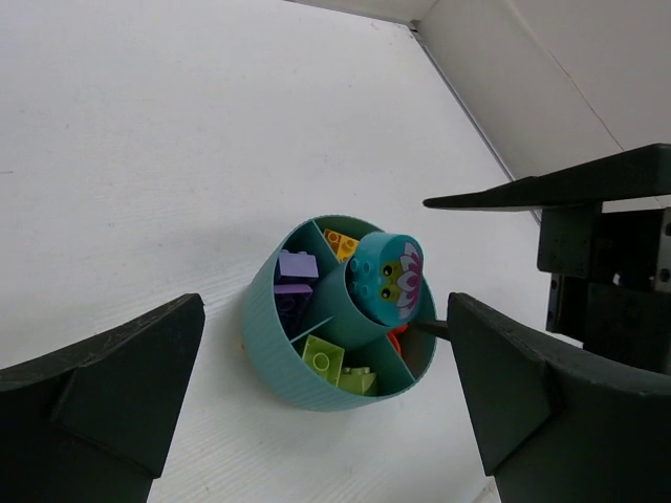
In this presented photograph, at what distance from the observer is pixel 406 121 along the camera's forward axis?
2.108 feet

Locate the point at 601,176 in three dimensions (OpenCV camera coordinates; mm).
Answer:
(122, -37, 188)

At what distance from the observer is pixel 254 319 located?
0.990ft

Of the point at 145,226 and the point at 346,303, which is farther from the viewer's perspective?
the point at 145,226

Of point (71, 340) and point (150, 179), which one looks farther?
point (150, 179)

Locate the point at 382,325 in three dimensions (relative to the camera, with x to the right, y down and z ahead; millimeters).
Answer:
(30, 47, 285)

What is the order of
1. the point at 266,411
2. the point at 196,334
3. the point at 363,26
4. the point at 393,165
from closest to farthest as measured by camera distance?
the point at 196,334 < the point at 266,411 < the point at 393,165 < the point at 363,26

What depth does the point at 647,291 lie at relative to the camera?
184 mm

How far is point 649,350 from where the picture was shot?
0.180 m

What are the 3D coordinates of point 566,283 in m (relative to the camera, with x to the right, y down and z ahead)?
(0.139, 0.016, 0.247)

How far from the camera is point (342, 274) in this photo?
0.284m

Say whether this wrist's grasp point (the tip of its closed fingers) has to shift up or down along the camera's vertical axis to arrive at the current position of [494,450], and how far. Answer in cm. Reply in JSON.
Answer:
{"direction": "down", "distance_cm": 3.5}

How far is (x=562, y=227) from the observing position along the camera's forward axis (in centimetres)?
24.2

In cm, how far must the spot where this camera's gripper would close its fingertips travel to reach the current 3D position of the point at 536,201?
13.2

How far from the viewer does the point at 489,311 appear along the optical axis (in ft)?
0.387

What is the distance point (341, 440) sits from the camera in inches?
13.91

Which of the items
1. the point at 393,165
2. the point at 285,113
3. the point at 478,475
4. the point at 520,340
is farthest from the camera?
the point at 393,165

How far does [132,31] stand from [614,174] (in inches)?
18.86

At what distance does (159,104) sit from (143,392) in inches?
15.22

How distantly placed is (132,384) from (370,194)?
44.3 centimetres

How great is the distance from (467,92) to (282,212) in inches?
23.29

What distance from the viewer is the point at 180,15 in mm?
490

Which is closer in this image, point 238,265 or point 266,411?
point 266,411

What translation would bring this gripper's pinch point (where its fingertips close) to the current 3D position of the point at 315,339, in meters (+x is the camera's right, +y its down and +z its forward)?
(-0.011, 0.044, 0.152)

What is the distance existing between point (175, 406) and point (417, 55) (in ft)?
2.636

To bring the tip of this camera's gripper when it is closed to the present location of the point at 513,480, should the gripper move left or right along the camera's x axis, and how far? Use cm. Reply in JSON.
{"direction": "right", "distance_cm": 4.7}
